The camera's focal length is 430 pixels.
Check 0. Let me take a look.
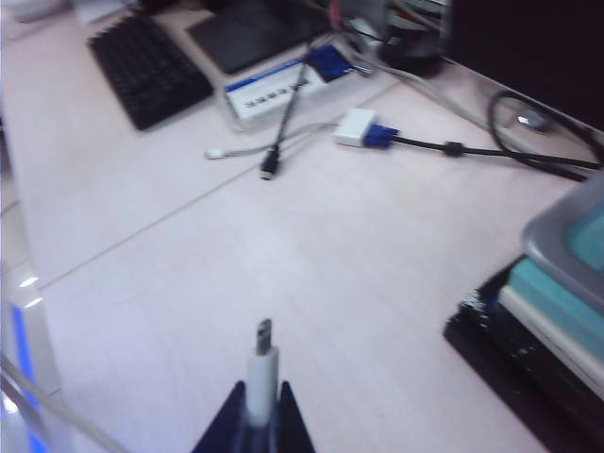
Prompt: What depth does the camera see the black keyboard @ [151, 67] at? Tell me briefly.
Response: Around 726 millimeters.

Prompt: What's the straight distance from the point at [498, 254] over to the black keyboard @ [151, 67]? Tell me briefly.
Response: About 617 millimeters, straight-line.

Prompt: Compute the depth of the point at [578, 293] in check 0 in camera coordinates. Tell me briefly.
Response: 282 millimeters, roughly.

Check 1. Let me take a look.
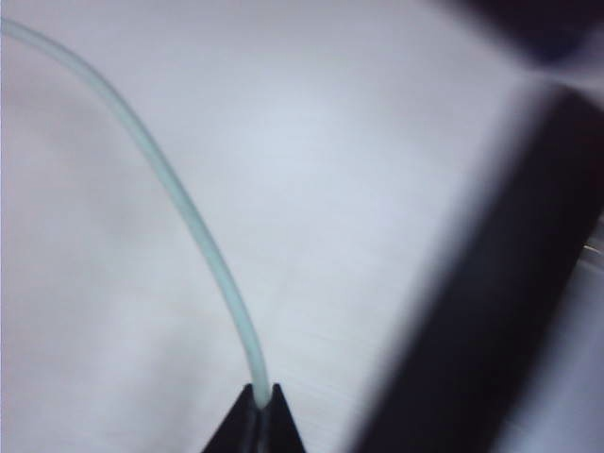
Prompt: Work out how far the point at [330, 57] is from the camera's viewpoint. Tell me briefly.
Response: Close to 163 millimeters.

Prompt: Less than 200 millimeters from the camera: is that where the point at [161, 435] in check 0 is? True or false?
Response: false

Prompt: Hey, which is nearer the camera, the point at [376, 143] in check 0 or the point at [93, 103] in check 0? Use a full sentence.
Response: The point at [376, 143] in check 0 is closer to the camera.

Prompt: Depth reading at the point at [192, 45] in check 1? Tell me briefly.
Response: That's 150 millimeters.

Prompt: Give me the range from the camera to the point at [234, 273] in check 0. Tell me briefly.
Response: It's roughly 469 millimeters from the lens.

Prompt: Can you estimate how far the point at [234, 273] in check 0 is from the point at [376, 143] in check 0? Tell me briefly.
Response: That's roughly 242 millimeters.

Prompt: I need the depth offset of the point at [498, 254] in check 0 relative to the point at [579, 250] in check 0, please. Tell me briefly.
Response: Just about 122 millimeters.

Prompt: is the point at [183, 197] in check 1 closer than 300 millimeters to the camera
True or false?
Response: true

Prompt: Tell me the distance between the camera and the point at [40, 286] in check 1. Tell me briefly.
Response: 148 millimeters from the camera.

